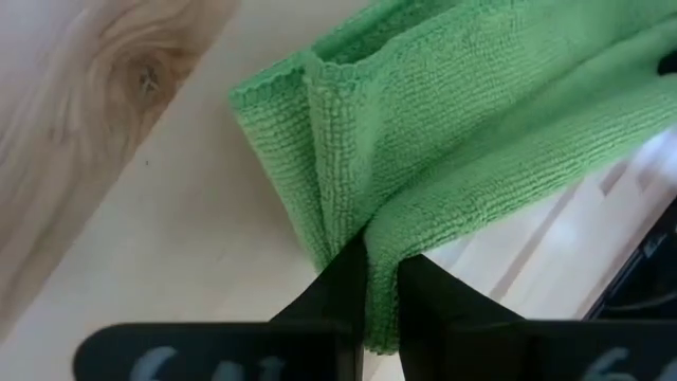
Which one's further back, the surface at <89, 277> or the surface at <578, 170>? surface at <578, 170>
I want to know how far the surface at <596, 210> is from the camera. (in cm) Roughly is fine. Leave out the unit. 19
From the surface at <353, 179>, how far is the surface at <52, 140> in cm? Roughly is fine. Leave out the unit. 7
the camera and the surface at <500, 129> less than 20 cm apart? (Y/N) Y
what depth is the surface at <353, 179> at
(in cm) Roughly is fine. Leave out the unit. 10
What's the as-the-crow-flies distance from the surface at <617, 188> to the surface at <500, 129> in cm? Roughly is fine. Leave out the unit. 13
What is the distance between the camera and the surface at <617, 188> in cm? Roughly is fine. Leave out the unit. 19
